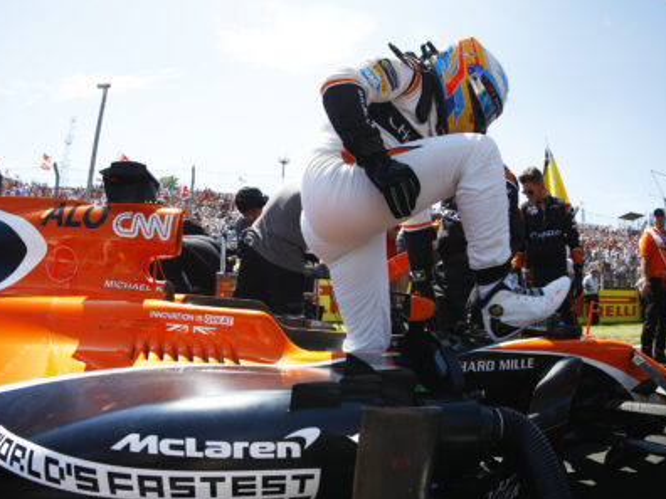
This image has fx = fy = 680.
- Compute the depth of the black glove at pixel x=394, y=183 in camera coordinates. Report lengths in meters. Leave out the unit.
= 1.73
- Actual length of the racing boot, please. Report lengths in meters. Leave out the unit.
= 0.26
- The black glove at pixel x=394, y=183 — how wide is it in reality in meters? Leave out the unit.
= 0.10
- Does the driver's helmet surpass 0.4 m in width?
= no
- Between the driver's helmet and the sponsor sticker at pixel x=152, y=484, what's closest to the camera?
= sponsor sticker
